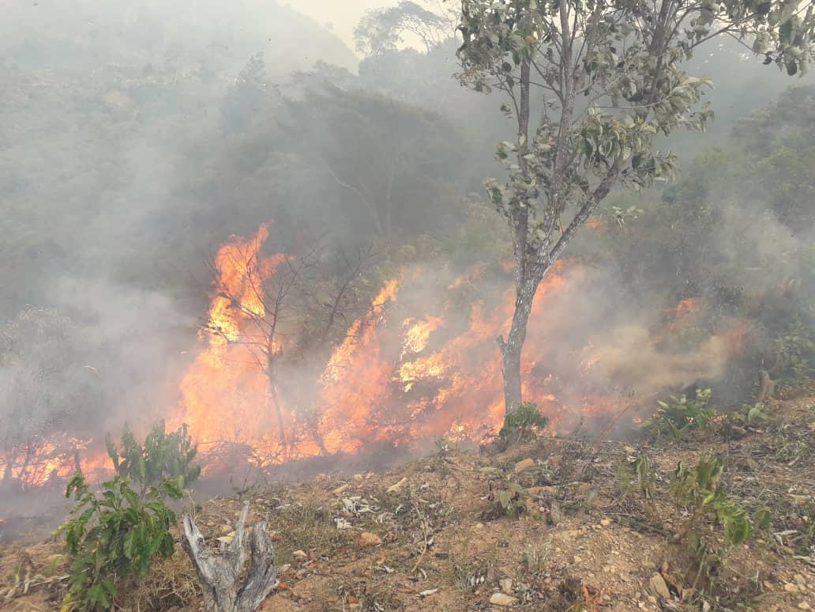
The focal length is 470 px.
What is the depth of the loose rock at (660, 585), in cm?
320.9
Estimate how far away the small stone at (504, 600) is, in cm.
318.8
